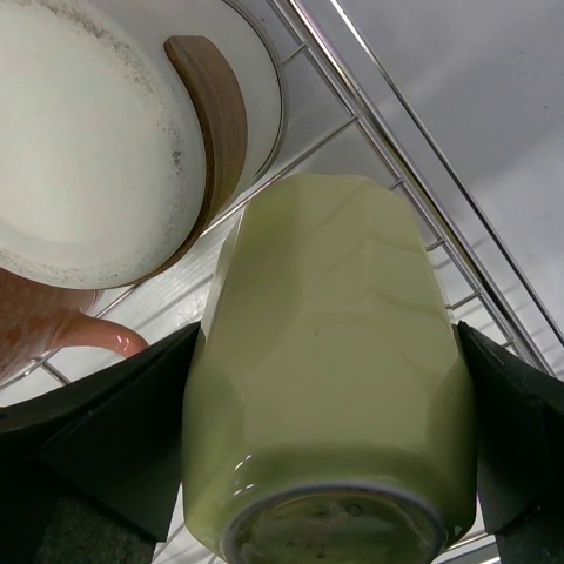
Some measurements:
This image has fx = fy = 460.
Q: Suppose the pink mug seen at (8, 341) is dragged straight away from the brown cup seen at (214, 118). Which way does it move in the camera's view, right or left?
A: left
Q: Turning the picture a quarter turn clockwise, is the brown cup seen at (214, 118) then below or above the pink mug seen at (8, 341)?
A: below
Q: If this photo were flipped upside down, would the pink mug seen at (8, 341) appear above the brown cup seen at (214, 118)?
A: yes
